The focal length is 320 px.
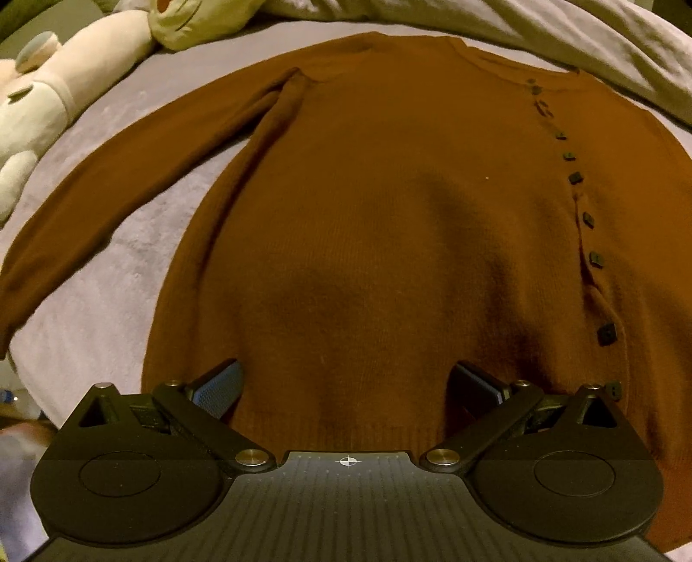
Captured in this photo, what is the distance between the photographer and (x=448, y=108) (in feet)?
0.70

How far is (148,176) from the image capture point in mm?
195

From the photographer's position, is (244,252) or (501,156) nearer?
(244,252)

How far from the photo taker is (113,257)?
17.9 centimetres

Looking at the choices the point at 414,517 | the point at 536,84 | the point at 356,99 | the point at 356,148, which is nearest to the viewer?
the point at 414,517

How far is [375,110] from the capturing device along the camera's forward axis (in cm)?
21.2

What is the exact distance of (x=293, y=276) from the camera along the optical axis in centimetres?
14.5

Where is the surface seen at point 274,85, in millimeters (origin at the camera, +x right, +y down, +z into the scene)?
(-54, -147, 202)

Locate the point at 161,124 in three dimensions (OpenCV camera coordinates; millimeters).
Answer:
(-166, -144, 228)

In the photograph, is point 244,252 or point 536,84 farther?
point 536,84

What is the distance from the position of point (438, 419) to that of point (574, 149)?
0.22 m

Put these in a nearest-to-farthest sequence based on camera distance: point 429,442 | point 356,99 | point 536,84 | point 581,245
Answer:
point 429,442 < point 581,245 < point 356,99 < point 536,84

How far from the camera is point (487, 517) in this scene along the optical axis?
0.04 meters

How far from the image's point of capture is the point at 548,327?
0.407 ft

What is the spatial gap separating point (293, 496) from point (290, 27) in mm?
554

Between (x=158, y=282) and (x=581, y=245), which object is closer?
(x=581, y=245)

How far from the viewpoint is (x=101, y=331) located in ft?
0.51

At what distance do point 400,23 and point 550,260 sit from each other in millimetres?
454

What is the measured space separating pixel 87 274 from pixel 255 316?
0.493ft

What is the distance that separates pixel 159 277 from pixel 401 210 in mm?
140

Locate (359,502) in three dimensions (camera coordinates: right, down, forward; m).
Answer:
(0.002, 0.039, 0.049)

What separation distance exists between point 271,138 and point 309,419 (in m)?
0.17

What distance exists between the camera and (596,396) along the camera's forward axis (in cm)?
6.9
